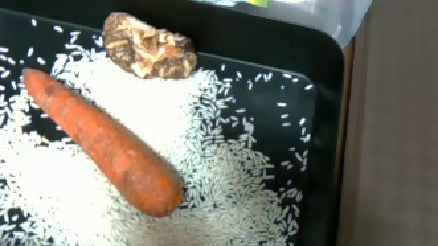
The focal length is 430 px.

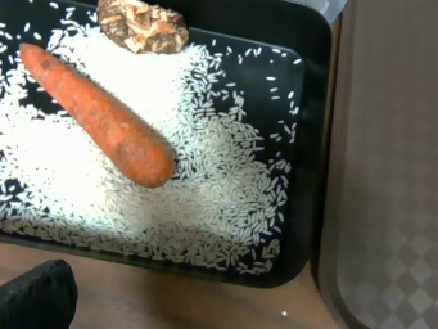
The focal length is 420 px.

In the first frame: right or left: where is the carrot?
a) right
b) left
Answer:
b) left
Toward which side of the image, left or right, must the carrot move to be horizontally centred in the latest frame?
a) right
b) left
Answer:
a) right
